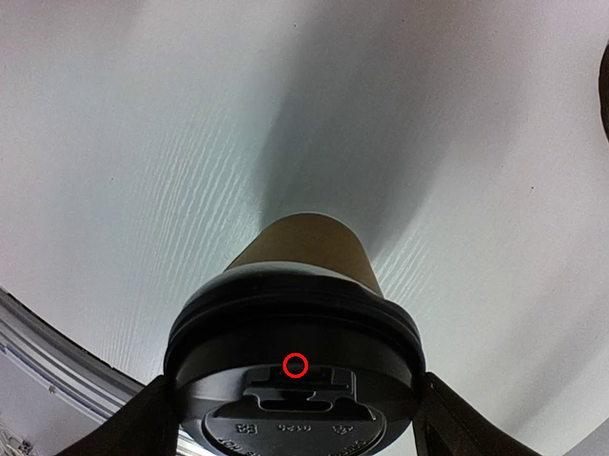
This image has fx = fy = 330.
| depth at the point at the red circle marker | 7.1 cm |
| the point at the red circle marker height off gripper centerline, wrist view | up by 2.9 cm |
